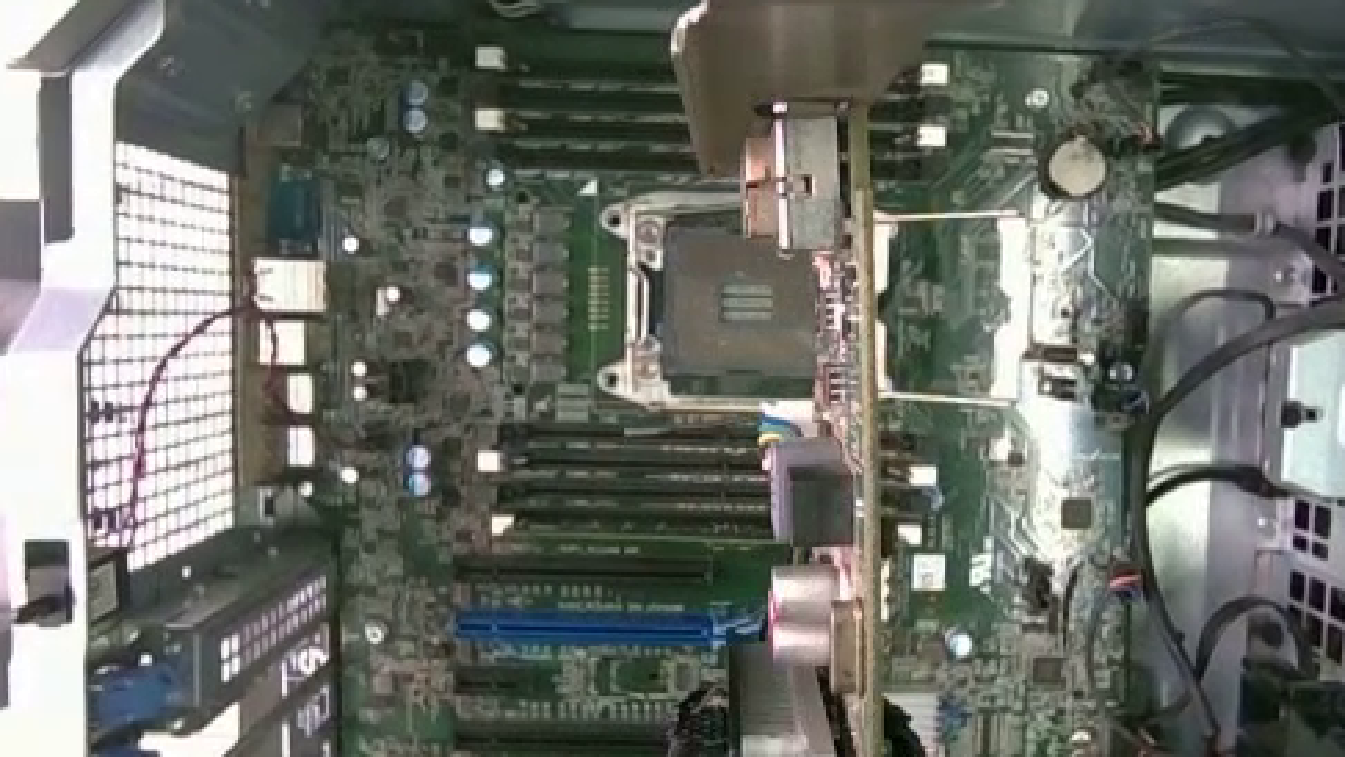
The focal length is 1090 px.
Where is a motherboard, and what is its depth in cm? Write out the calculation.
Location: (564, 355)
Edge pixels: (292, 446), (1121, 428)
Size in pixels = √((1121 − 292)² + (446 − 428)²) = 829 px
Real size ≈ 28.9 cm
Distance from the camera = focal length × real size ÷ size in pixels = 1090 × 28.9 ÷ 829 = 38.0 cm
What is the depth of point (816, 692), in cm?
13.0
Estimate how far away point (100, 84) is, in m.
0.239
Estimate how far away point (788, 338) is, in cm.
38.0
